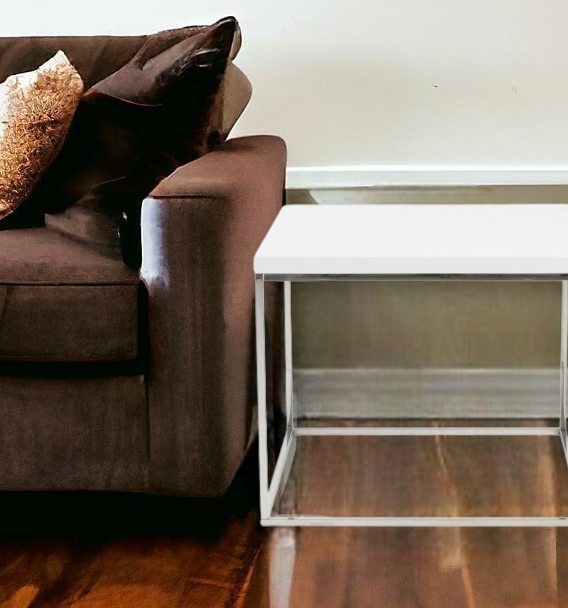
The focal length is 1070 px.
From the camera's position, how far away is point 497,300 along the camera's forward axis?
2.52 metres

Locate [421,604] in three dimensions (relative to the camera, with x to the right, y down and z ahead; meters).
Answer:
(0.21, 0.46, 1.67)

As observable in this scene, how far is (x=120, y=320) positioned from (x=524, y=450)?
39.0 inches

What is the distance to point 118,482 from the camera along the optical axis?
188 centimetres

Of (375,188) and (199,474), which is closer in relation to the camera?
(199,474)

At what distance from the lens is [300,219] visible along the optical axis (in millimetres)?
2123

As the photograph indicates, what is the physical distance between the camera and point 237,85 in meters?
2.18

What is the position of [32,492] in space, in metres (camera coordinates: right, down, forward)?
(-0.50, 0.38, 2.18)

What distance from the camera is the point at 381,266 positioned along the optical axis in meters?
1.79

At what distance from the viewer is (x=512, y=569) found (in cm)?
177

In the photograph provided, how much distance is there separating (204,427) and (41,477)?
1.01 ft

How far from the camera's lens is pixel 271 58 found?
8.12 feet

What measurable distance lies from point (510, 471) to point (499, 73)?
90 cm

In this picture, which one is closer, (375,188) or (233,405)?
(233,405)

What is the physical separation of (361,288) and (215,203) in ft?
2.81

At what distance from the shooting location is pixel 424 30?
2421 mm

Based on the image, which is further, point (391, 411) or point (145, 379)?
point (391, 411)

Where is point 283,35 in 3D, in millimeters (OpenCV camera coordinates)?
(-1, -622, 2461)

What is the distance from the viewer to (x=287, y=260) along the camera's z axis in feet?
5.96

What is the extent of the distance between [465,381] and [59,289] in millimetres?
1122

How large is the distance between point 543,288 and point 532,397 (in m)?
0.26
